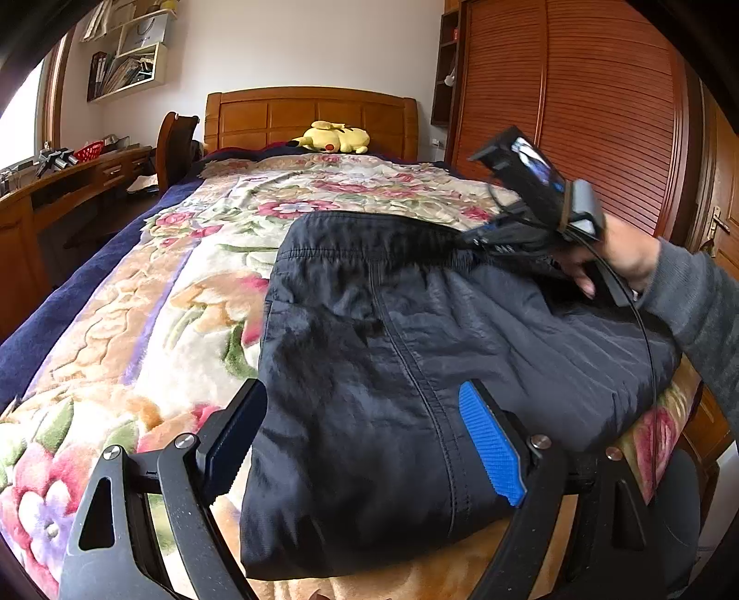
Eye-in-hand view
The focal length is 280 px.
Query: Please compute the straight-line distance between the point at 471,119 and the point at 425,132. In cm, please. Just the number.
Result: 55.1
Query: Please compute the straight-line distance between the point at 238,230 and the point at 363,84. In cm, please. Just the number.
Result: 169.4
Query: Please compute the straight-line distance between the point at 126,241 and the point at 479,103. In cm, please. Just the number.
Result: 172.9
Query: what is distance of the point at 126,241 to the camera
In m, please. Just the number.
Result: 0.449
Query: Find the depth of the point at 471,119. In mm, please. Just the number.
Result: 1304
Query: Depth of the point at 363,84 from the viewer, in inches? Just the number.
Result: 58.2
